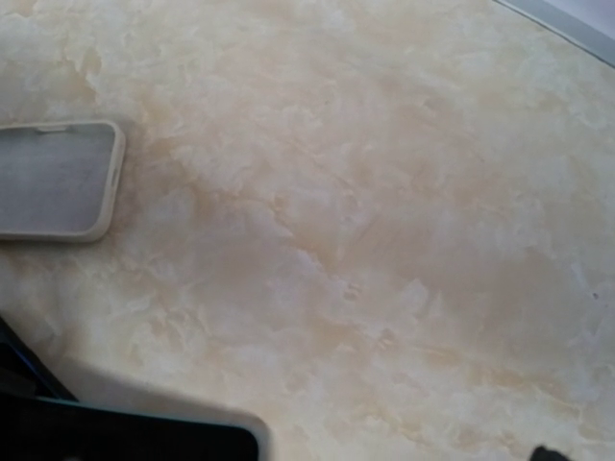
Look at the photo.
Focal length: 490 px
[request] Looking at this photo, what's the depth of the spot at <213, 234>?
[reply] It's roughly 26.1 centimeters from the lens.
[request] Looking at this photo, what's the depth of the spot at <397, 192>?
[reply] It's roughly 26.0 centimeters from the lens.
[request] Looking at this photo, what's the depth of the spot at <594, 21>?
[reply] It's roughly 30.1 centimeters from the lens.
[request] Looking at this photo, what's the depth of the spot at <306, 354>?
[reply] It's roughly 23.5 centimeters from the lens.
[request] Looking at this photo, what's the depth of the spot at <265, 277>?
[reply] It's roughly 25.1 centimeters from the lens.
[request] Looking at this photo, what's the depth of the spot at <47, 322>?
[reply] It's roughly 25.3 centimeters from the lens.
